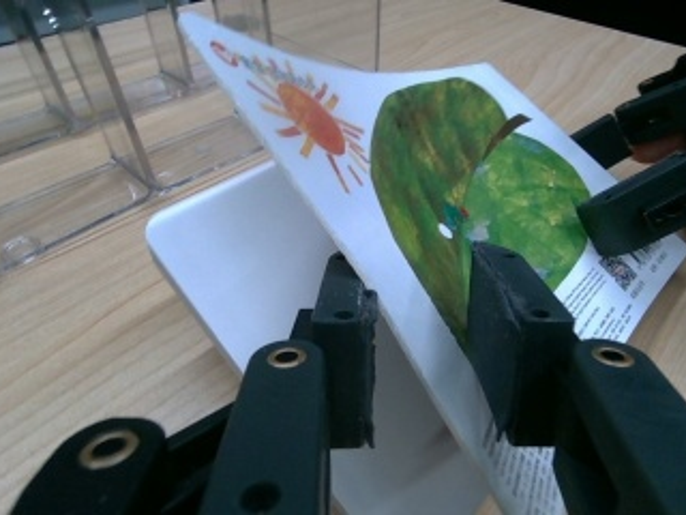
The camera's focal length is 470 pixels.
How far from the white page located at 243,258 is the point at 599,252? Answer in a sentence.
The point at 599,252 and the white page located at 243,258 sit about 13 cm from each other.

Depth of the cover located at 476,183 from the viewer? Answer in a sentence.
The distance between the lens and the cover located at 476,183 is 16 cm.

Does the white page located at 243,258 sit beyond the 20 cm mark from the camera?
No

